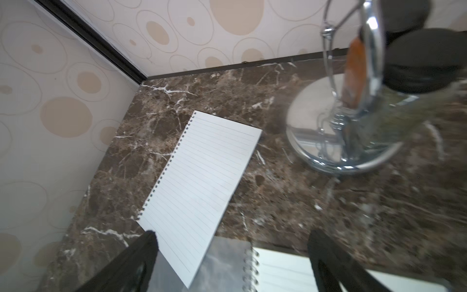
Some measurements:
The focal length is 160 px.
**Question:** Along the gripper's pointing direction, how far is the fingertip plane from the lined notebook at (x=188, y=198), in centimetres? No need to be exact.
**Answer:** Approx. 16 centimetres

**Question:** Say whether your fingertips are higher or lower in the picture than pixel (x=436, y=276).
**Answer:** Higher

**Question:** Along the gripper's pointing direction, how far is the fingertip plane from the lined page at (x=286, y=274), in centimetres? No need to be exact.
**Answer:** Approx. 5 centimetres

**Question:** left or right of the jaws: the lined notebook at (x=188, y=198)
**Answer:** Left

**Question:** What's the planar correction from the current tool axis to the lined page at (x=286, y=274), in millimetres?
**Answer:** Right by 65 millimetres / down by 132 millimetres

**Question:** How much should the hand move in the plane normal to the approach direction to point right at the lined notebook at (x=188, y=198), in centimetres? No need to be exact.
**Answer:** Left by 8 centimetres / down by 13 centimetres

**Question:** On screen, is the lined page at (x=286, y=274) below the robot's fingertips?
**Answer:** Yes

